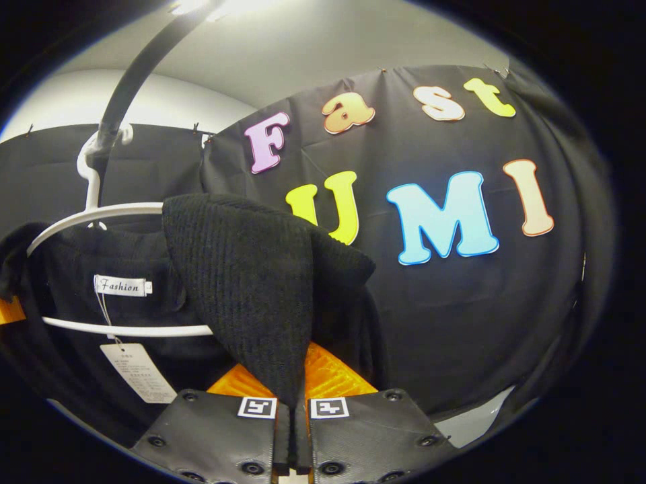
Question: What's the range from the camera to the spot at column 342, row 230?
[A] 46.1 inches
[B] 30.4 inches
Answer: [B] 30.4 inches

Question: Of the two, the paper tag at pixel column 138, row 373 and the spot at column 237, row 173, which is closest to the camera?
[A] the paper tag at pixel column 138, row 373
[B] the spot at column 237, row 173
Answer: [A] the paper tag at pixel column 138, row 373

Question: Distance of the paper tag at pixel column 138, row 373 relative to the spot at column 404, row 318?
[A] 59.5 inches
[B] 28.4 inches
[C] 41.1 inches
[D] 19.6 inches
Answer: [B] 28.4 inches

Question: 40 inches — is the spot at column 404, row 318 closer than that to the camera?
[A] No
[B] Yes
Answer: [B] Yes

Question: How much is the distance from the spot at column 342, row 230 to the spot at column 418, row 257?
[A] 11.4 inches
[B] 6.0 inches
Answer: [A] 11.4 inches

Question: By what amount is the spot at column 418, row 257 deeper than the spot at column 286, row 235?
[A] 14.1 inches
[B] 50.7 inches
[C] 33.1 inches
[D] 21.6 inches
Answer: [D] 21.6 inches

